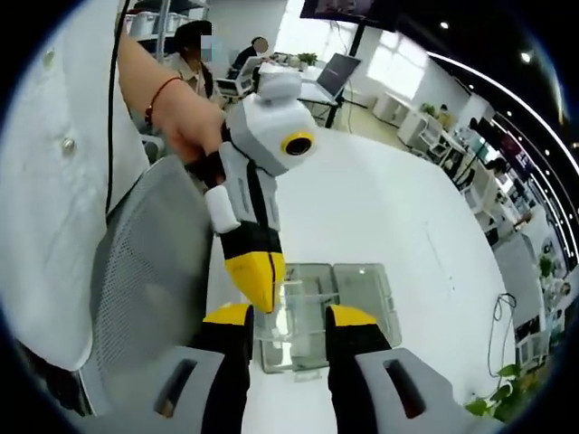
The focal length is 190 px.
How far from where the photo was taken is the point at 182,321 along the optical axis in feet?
0.745

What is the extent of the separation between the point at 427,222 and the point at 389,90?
494.6 centimetres

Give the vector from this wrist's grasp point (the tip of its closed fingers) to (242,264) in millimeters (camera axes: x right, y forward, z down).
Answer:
(-37, 1, -32)

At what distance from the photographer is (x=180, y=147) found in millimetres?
161

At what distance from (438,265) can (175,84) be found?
2.170 feet

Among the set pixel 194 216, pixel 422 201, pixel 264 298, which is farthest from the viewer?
pixel 422 201

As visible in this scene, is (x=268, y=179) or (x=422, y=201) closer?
(x=268, y=179)

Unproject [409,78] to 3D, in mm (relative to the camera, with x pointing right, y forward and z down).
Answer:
(3026, 3114, -3638)

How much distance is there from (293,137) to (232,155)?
5.0 cm

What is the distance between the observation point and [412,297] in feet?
1.097

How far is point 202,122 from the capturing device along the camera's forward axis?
142 mm

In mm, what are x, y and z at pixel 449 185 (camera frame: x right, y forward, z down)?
(890, 786, -198)

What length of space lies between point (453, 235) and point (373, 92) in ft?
15.759

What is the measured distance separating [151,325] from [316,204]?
40.0 cm

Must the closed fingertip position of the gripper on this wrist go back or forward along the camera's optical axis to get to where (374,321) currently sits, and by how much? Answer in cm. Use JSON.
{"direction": "back", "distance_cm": 4.7}

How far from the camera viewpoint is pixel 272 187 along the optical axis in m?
0.192

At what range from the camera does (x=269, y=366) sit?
0.618ft

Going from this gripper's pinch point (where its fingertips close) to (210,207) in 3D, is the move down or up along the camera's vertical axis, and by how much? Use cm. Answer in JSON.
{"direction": "up", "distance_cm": 7.1}

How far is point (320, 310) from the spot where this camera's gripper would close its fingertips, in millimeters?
191

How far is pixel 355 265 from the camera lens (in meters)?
0.318

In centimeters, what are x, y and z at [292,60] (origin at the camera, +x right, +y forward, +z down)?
(3.6, 221.4, -252.5)

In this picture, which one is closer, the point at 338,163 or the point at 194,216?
the point at 194,216

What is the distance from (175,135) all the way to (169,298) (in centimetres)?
22.1

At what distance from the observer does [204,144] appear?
0.142 metres

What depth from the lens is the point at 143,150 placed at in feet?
0.674

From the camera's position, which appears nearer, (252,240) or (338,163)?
(252,240)

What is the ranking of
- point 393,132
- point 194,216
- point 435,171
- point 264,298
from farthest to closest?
point 393,132 → point 435,171 → point 194,216 → point 264,298
